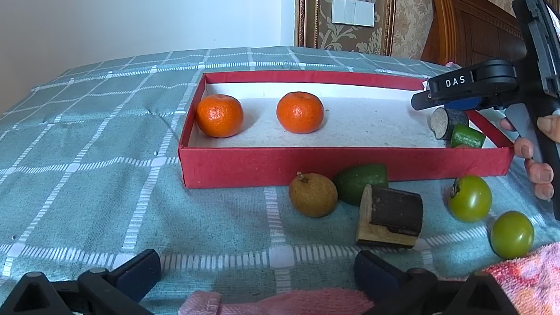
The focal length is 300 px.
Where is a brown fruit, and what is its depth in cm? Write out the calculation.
Location: (313, 193)
Edges: (289, 193), (337, 196)
Size in the image = √((337 − 289)² + (196 − 193)²) = 48 px
True size ≈ 3.0 cm
Distance from the camera = focal length × true size ÷ size in the image = 300 × 3.0 ÷ 48 = 18.8 cm
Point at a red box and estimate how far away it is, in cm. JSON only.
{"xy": [370, 112], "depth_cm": 32.4}
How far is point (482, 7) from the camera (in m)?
0.942
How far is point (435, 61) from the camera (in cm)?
98.5
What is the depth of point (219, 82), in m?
0.342
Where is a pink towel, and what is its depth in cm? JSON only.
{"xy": [332, 308], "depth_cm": 11.4}
